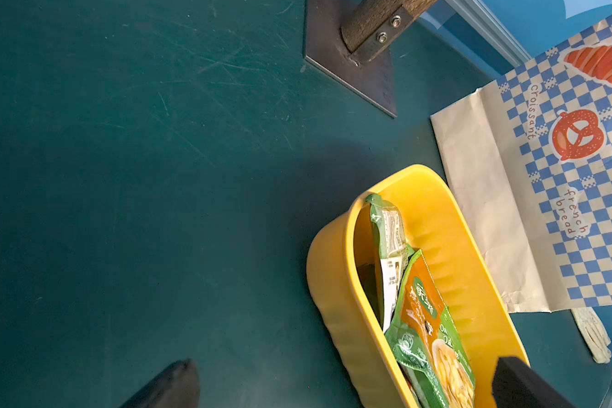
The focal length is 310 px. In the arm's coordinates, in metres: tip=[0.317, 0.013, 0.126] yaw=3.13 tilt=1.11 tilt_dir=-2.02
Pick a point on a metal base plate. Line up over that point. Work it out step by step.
Metal base plate: pixel (368, 80)
Spot straight below the gripper: (215, 354)
Error right in the image ≈ 0.117 m
Error up in the image ≈ 0.257 m
Image right, in the arm's axes = (cos(yaw), sin(yaw)) = (cos(3.13), sin(3.13)) = (-1.000, 0.012)
Image up, in the arm's axes = (-sin(yaw), cos(yaw)) = (-0.012, -1.000)
Move = error right × image right + error up × image up = 0.117 × (-1.000, 0.012) + 0.257 × (-0.012, -1.000) = (-0.120, -0.256) m
Goal = tip + move = (0.317, 0.013) + (-0.120, -0.256) = (0.197, -0.243) m
Distance to move = √((-0.120)² + (-0.256)²) = 0.283 m
Lined up to begin with (within 0.02 m)? 0.283 ≥ 0.02, so no
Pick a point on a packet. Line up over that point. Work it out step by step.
Packet: pixel (423, 338)
Spot straight below the gripper: (215, 354)
Error right in the image ≈ 0.124 m
Error up in the image ≈ 0.009 m
Image right, in the arm's axes = (cos(yaw), sin(yaw)) = (cos(3.13), sin(3.13)) = (-1.000, 0.012)
Image up, in the arm's axes = (-sin(yaw), cos(yaw)) = (-0.012, -1.000)
Move = error right × image right + error up × image up = 0.124 × (-1.000, 0.012) + 0.009 × (-0.012, -1.000) = (-0.124, -0.008) m
Goal = tip + move = (0.317, 0.013) + (-0.124, -0.008) = (0.193, 0.005) m
Distance to move = √((-0.124)² + (-0.008)²) = 0.124 m
Lined up to begin with (within 0.02 m)? 0.124 ≥ 0.02, so no
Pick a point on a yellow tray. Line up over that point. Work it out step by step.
Yellow tray: pixel (416, 191)
Spot straight below the gripper: (215, 354)
Error right in the image ≈ 0.138 m
Error up in the image ≈ 0.121 m
Image right, in the arm's axes = (cos(yaw), sin(yaw)) = (cos(3.13), sin(3.13)) = (-1.000, 0.012)
Image up, in the arm's axes = (-sin(yaw), cos(yaw)) = (-0.012, -1.000)
Move = error right × image right + error up × image up = 0.138 × (-1.000, 0.012) + 0.121 × (-0.012, -1.000) = (-0.139, -0.119) m
Goal = tip + move = (0.317, 0.013) + (-0.139, -0.119) = (0.178, -0.106) m
Distance to move = √((-0.139)² + (-0.119)²) = 0.183 m
Lined up to begin with (within 0.02 m)? 0.183 ≥ 0.02, so no
